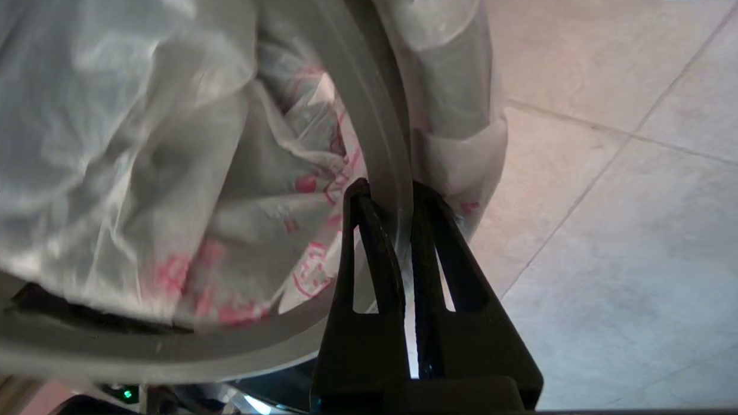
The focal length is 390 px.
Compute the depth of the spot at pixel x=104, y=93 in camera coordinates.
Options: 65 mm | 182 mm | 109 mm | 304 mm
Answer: 182 mm
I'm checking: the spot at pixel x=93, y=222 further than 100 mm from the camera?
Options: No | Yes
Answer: Yes
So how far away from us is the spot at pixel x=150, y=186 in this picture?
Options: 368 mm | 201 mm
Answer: 201 mm
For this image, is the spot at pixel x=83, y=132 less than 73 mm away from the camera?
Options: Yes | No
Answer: No
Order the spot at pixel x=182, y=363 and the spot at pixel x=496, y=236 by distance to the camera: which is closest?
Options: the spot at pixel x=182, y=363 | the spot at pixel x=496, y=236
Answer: the spot at pixel x=182, y=363
